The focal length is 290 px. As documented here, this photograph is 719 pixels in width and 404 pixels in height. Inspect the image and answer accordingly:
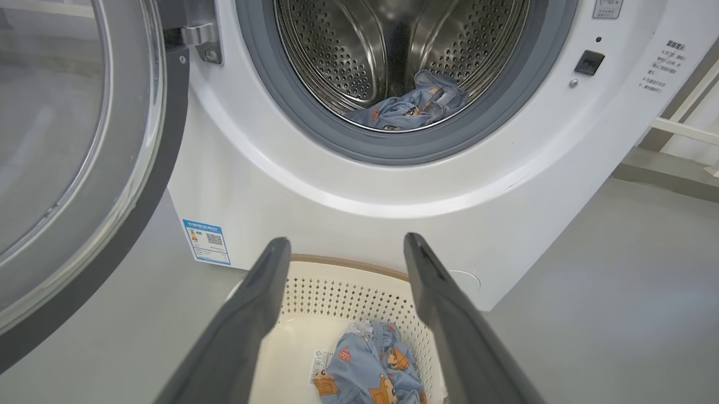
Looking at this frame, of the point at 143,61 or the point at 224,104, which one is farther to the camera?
the point at 224,104

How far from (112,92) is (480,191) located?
391 millimetres

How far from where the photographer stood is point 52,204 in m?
0.18

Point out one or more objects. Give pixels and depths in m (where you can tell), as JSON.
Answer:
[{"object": "drum", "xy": [332, 47]}, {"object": "basket", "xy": [332, 298], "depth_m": 0.499}]

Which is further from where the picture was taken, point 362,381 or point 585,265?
point 585,265

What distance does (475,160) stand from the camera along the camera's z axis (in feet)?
1.22

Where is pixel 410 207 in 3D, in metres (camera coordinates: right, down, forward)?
(0.075, 0.009, 0.418)

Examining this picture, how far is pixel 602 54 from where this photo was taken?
27.6 cm

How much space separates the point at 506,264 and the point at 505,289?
76 mm

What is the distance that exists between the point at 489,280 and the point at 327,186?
0.33m

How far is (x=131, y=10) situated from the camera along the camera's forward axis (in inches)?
5.83

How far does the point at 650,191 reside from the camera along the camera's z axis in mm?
1086

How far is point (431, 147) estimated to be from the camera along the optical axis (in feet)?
1.20

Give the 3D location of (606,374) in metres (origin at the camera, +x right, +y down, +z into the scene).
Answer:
(0.453, 0.318, 0.517)

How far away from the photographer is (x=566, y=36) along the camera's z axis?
270 mm

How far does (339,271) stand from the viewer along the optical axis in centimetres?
46.5

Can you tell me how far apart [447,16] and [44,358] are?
953 mm

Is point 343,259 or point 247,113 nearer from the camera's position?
point 247,113
